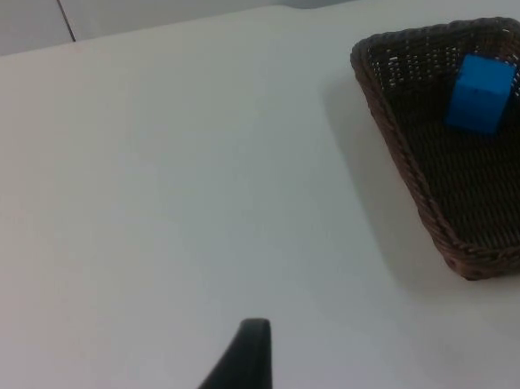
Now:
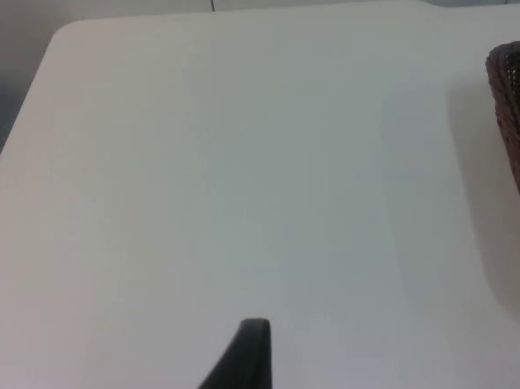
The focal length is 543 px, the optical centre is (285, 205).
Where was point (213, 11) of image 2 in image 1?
[74, 41]
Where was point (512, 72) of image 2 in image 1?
[376, 64]
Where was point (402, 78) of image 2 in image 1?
[277, 84]
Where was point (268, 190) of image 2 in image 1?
[161, 218]
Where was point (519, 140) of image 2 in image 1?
[391, 129]
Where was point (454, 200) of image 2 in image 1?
[345, 195]
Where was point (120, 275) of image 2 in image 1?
[12, 339]
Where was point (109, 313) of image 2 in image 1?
[7, 383]
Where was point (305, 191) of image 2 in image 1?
[199, 212]
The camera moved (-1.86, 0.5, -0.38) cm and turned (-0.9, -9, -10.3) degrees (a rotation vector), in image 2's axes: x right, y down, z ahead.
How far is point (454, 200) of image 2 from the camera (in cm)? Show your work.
In image 1: (345, 195)
Lens distortion: small
With the camera's turn undone = (345, 195) rotated by (0.9, 9, 10.3) degrees = (435, 205)
Disparity in x = 435 - 454 = -19 px
Pixels from centre = 435 - 285 = 150 px
Depth = (focal length * move right - pixels from centre * move ahead) / disparity = (543 * (-1.86) - 150 * (-0.38)) / (-19) = (-1009.98 - (-57)) / (-19) = -952.98 / (-19) = 50.2 cm
